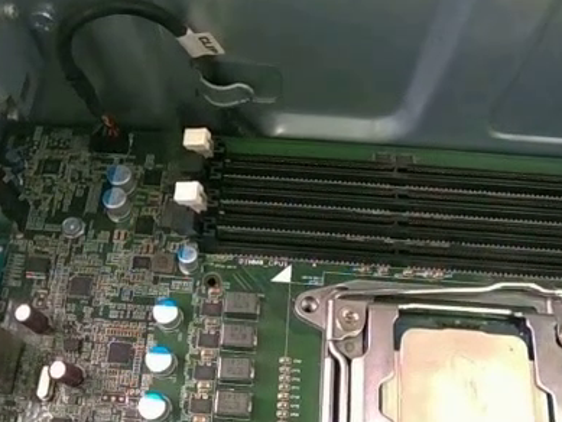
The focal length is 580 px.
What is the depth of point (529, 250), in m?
0.190
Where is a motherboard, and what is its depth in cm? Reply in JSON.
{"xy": [230, 343], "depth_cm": 17.4}
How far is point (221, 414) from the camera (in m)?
0.168
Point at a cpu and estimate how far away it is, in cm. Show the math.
Position in the image: (467, 401)
Endpoints: (382, 399), (539, 412)
Apparent span = √((539 - 382)² + (412 - 399)²) = 158 px
Real span ≈ 4.6 cm
Distance = focal length · real span / apparent span = 580 · 4.6 / 158 = 16.9 cm
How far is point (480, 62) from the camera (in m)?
0.168
